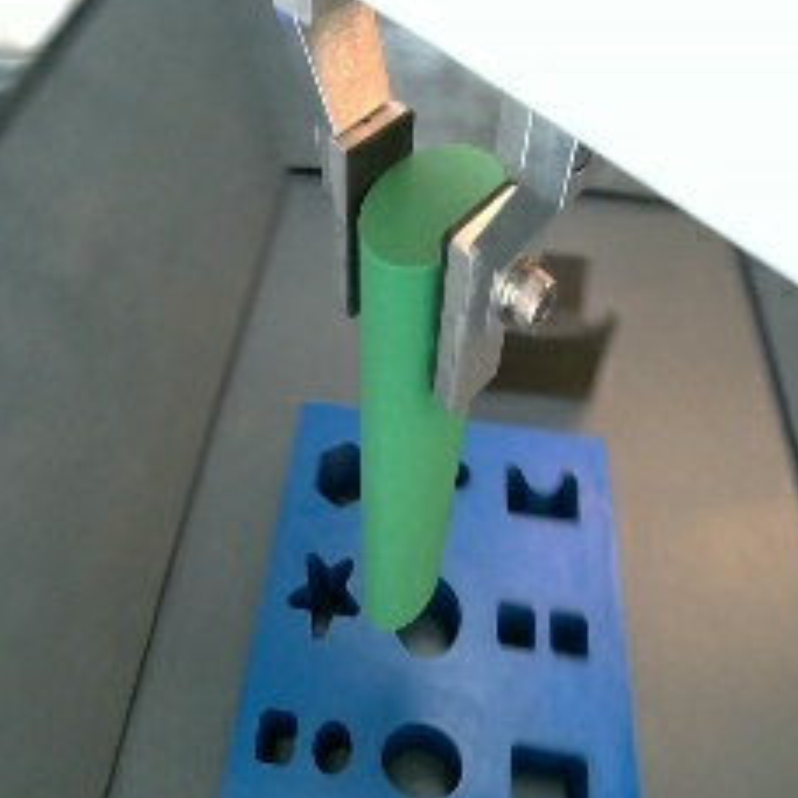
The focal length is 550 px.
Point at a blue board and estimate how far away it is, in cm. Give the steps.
Location: (488, 743)
Edge pixels: (256, 631), (624, 673)
Size in pixels = sqrt((624 - 256)^2 + (673 - 631)^2) = 370 px
True size: about 22.5 cm
Depth = focal length * true size / size in pixels = 550 * 22.5 / 370 = 33.4 cm
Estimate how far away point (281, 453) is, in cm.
46.4
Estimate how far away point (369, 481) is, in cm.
17.9
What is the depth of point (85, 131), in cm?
44.3
